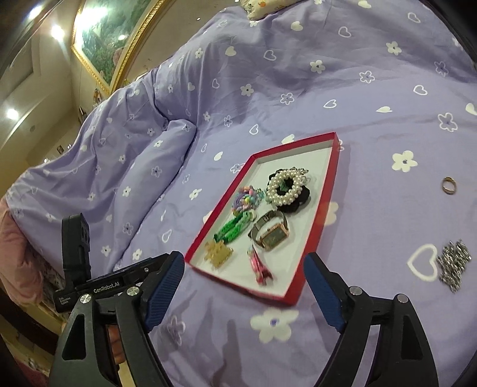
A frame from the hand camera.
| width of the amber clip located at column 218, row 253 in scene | 4.2 cm |
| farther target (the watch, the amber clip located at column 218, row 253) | The amber clip |
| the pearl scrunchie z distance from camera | 27.4 cm |
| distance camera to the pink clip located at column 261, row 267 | 20.3 cm |
